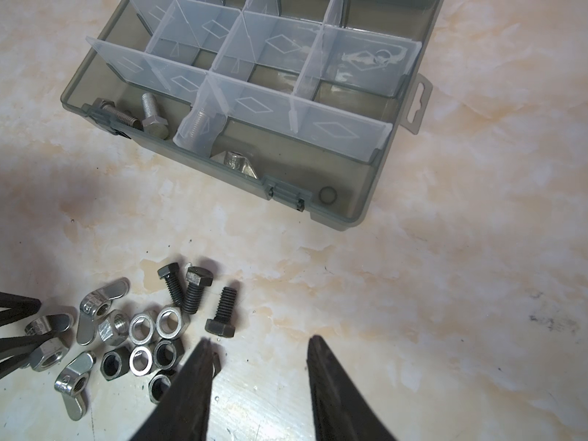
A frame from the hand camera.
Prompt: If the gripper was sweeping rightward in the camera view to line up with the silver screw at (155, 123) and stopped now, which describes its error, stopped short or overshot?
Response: Overshot

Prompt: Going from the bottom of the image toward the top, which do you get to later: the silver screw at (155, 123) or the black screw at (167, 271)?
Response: The silver screw

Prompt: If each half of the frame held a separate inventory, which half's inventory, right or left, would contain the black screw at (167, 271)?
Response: Left

